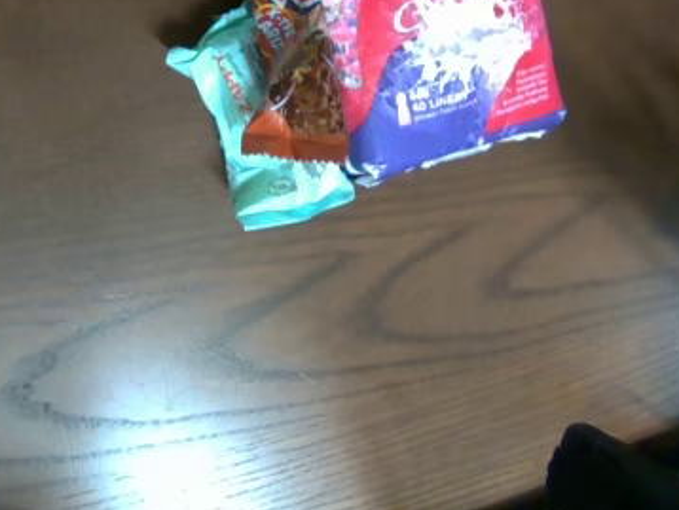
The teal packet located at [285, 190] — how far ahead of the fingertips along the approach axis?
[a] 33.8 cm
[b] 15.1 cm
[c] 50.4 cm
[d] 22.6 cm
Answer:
d
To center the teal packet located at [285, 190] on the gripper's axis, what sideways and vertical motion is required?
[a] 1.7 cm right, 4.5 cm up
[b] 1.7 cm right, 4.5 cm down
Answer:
b
